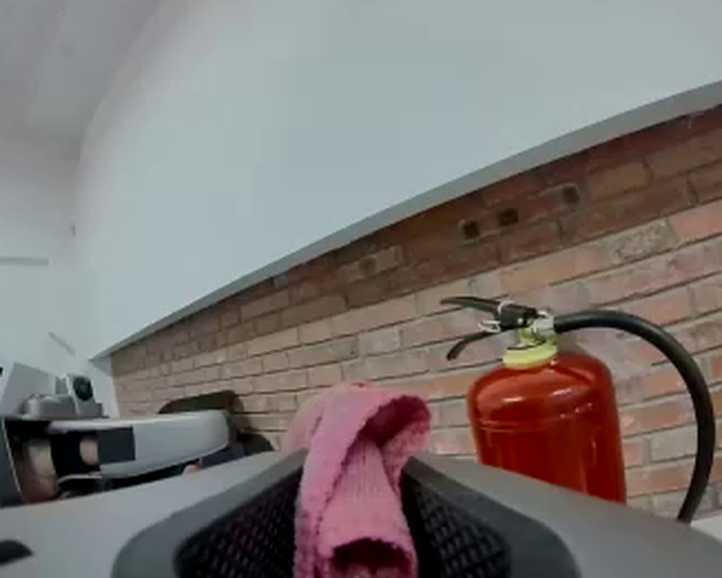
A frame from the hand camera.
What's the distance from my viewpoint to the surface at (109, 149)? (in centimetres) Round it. Looks like 155 centimetres.
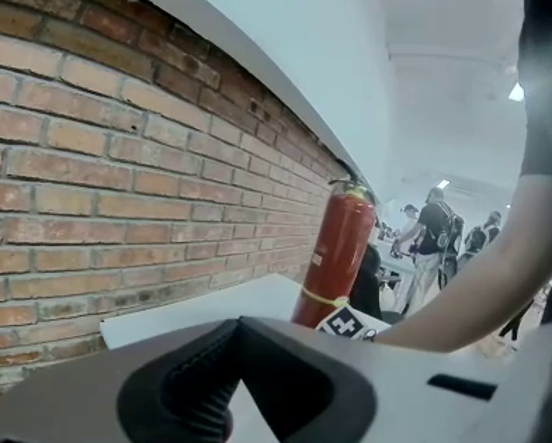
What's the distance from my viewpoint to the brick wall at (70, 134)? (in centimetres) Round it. Looks like 25 centimetres.
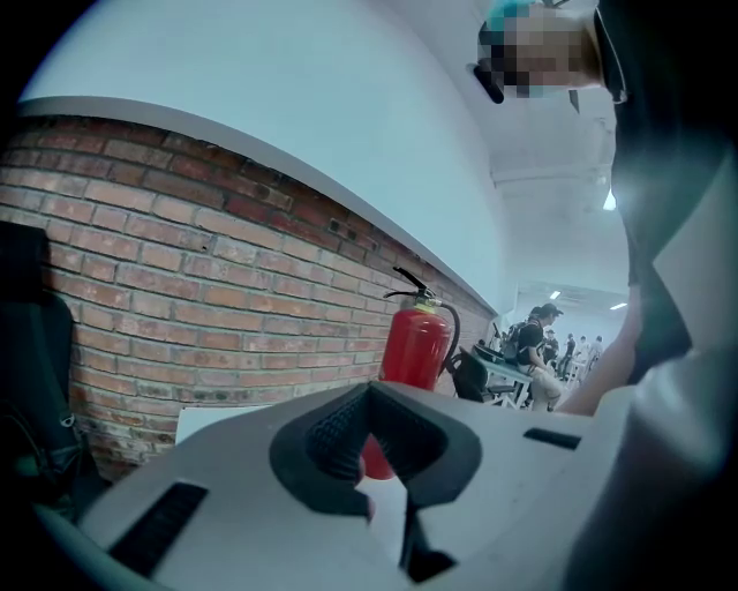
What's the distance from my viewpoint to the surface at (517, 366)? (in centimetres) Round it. Looks like 164 centimetres.
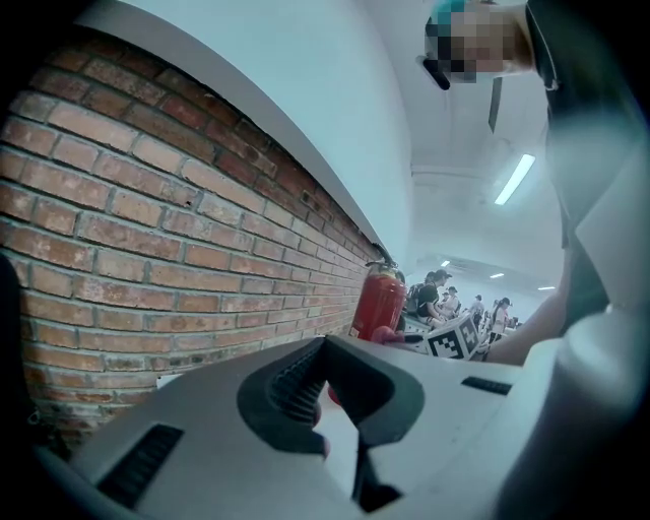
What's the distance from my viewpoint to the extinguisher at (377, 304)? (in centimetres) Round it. Looks like 40 centimetres.
